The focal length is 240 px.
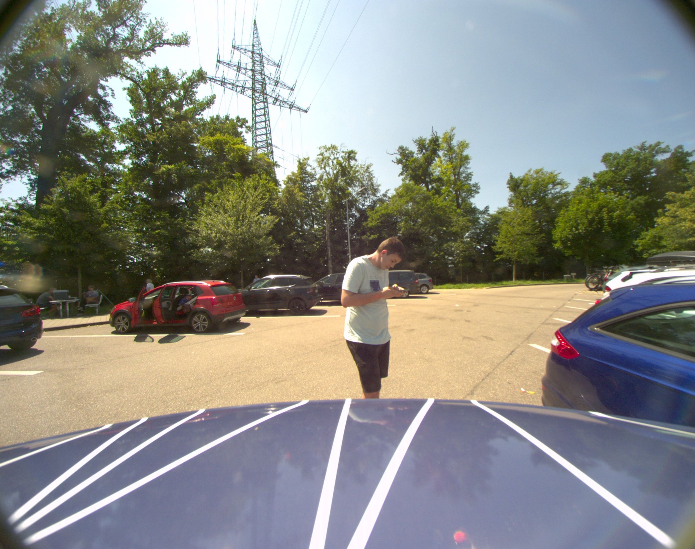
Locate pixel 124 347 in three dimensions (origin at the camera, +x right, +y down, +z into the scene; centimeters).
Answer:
(-576, 178, 624)

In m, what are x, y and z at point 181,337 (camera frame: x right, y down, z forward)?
(-4.87, 1.75, 7.12)

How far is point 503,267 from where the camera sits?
1337 inches

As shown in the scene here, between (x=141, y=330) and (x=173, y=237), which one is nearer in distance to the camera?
(x=141, y=330)

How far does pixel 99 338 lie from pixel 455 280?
34.0 m

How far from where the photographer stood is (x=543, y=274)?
37.8 meters

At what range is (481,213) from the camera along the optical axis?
39807 mm

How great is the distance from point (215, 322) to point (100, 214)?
1122cm

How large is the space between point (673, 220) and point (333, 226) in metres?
26.1

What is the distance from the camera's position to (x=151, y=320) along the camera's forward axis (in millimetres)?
7657

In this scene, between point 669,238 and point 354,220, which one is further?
point 354,220

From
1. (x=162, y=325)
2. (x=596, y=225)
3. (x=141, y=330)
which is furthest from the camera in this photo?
(x=596, y=225)

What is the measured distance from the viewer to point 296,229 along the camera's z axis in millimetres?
25544

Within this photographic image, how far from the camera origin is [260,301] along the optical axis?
9652 mm

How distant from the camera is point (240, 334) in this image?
7.17 metres

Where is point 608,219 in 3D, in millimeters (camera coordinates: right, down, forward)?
(24858, -5484, 23338)

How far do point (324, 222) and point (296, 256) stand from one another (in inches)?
309

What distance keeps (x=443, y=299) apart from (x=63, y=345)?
15763 millimetres

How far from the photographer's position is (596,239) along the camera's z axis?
24075mm

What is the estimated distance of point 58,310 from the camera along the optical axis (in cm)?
968

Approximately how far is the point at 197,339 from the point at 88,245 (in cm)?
1033

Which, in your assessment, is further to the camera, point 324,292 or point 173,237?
point 173,237

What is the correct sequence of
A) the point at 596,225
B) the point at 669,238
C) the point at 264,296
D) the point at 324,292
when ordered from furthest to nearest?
1. the point at 596,225
2. the point at 669,238
3. the point at 324,292
4. the point at 264,296
